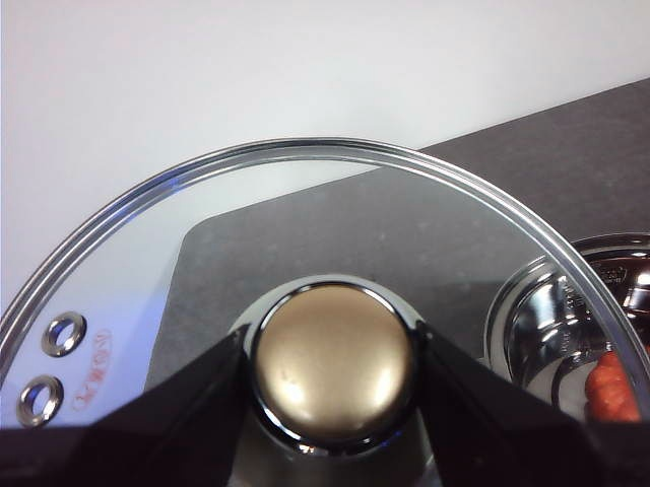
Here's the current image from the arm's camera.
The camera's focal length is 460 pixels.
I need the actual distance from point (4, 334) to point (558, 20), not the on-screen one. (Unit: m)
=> ~0.839 metres
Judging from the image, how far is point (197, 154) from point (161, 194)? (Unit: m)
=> ~0.699 metres
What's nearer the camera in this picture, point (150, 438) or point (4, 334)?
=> point (150, 438)
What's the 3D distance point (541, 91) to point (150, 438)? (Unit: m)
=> ~0.890 metres
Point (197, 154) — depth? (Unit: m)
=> ~0.830 metres
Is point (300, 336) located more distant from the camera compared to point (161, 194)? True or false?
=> false
